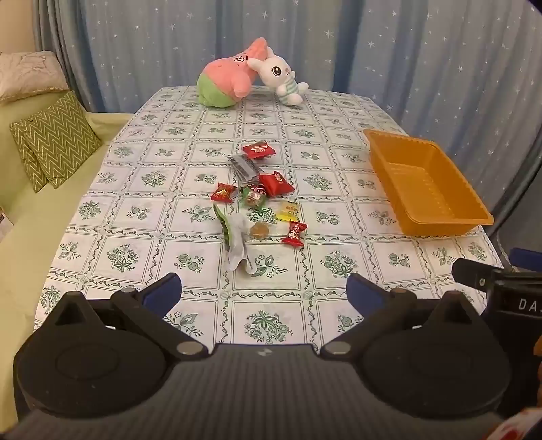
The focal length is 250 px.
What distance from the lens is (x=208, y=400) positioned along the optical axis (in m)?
0.043

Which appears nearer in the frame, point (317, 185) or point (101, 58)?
point (317, 185)

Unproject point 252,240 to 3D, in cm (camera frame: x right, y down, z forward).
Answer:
(-1.6, 3.7, 35.7)

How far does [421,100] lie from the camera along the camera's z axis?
0.827m

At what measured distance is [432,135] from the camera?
89.1 cm

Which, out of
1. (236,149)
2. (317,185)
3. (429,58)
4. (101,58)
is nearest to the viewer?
(317,185)

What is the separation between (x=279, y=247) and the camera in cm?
35.2

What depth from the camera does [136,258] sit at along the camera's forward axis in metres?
0.318

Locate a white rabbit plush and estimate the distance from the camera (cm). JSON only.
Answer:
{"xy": [281, 76], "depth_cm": 62.7}

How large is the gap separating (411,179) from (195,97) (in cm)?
65.2

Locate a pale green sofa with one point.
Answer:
(41,217)

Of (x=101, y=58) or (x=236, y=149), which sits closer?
(x=236, y=149)

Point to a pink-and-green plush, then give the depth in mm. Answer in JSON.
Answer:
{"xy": [225, 80], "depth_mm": 581}

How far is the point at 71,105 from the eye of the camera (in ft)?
3.001

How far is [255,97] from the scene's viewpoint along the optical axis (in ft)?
2.420

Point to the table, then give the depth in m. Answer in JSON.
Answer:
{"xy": [339, 325], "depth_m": 0.274}

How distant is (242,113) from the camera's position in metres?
0.637

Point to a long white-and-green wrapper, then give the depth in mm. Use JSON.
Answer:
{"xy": [235, 244], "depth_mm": 322}

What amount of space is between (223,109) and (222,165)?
10.43 inches

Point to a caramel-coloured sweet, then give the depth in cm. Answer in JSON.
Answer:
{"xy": [259, 231], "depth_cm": 35.5}

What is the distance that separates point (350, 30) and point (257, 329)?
1006 mm

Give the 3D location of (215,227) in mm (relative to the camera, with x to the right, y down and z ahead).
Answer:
(-71, 19, 368)

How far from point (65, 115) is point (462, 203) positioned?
5.000 ft
